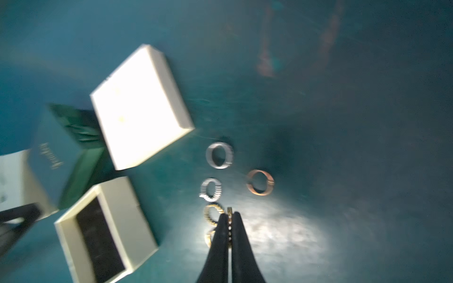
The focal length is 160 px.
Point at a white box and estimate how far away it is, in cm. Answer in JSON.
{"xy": [142, 114], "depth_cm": 15.5}
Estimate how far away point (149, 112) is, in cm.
15.2
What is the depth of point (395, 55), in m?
0.11
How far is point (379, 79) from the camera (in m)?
0.11
